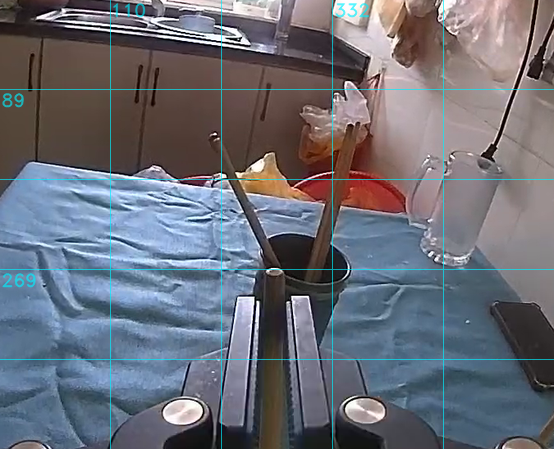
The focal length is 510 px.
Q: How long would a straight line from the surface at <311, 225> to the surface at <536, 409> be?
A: Approximately 40.2 centimetres.
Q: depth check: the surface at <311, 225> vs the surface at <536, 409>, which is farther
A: The surface at <311, 225> is the more distant one.
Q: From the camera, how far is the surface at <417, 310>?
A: About 58.5 centimetres from the camera.
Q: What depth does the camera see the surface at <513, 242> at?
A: Approximately 84.1 centimetres.
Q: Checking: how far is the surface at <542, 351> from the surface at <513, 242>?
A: About 34.6 centimetres apart.
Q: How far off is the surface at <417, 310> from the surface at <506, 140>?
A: 47.7 centimetres
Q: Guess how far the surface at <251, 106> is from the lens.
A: I'd estimate 163.5 centimetres.
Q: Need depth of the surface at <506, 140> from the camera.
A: Depth: 88.2 centimetres.
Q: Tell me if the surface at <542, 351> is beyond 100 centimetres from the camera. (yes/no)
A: no
